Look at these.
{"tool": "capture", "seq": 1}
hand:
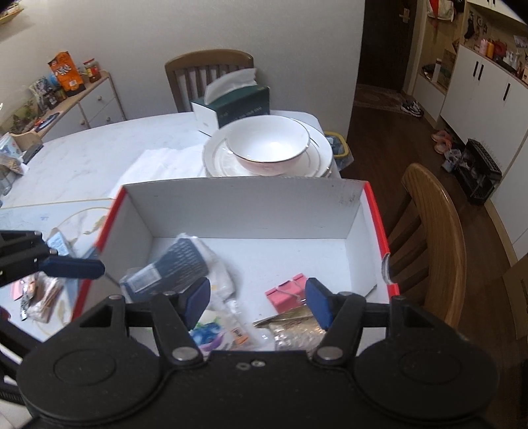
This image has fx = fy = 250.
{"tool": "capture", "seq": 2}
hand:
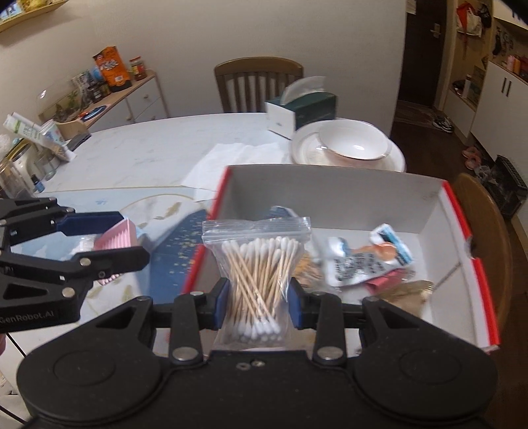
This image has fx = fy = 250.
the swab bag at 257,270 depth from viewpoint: 15 centimeters
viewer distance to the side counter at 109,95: 97 centimeters
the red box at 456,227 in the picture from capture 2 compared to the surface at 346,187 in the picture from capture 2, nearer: the red box at 456,227 in the picture from capture 2
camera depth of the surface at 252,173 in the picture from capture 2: 29 centimeters
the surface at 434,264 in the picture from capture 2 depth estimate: 26 centimeters
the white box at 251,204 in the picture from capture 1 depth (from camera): 28 centimeters
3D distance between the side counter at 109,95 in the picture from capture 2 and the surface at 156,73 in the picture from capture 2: 29 centimeters
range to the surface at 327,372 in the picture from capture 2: 5 centimeters
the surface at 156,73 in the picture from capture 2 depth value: 109 centimeters
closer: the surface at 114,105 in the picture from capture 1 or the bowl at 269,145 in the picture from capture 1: the bowl at 269,145 in the picture from capture 1
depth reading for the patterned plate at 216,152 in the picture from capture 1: 38 centimeters
